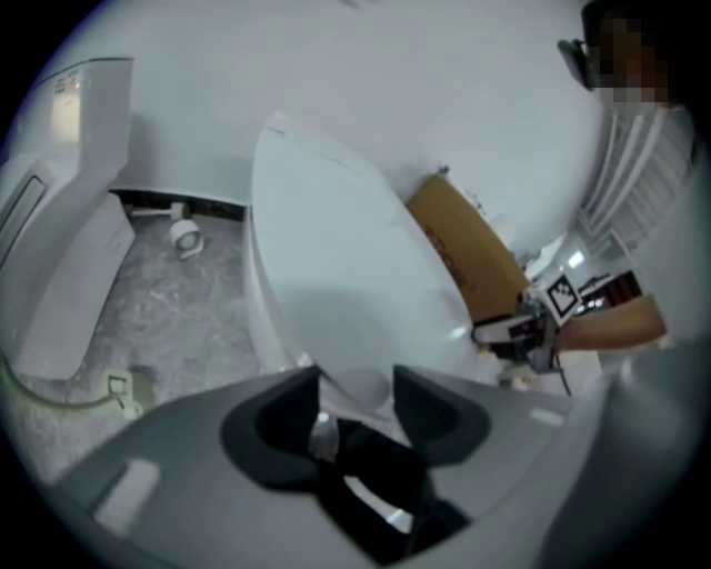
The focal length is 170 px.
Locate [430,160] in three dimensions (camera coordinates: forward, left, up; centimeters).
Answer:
(66.2, -35.9, 61.0)

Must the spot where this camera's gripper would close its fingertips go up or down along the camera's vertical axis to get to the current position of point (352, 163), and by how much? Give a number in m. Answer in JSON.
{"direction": "up", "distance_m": 0.392}

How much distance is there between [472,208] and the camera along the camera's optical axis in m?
0.567

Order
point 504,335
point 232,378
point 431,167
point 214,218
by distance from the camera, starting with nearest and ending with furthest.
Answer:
point 504,335 → point 232,378 → point 214,218 → point 431,167

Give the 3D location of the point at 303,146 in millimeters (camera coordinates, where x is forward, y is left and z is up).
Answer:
(287, 112, 299)

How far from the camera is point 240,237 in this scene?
643 mm

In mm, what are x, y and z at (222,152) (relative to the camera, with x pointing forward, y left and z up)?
(410, 484, 483)

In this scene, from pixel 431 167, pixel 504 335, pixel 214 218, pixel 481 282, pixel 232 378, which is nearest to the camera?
pixel 504 335

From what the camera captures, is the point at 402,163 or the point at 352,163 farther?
the point at 402,163

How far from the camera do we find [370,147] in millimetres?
565

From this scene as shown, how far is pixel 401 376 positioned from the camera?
83mm

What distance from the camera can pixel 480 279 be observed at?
0.541m

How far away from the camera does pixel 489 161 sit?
682 millimetres

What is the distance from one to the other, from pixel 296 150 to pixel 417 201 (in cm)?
70.4

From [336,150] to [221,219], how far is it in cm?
61.8

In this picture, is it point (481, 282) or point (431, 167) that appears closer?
point (481, 282)

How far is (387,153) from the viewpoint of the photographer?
60.4 cm

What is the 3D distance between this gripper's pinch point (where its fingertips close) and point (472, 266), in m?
0.646

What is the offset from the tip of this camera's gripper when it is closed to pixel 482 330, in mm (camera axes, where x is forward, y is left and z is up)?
(106, -185, -15)

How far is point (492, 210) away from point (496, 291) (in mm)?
1073

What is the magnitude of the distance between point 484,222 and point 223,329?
100.1 centimetres

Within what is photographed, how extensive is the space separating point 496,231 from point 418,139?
1.694ft

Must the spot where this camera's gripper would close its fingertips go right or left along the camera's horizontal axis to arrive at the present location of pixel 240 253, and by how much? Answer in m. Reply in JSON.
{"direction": "left", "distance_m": 0.489}

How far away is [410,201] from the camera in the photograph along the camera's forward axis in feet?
2.684

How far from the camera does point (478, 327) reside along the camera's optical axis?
0.231 meters

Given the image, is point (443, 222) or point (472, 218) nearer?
point (472, 218)

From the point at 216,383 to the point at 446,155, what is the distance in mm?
1288
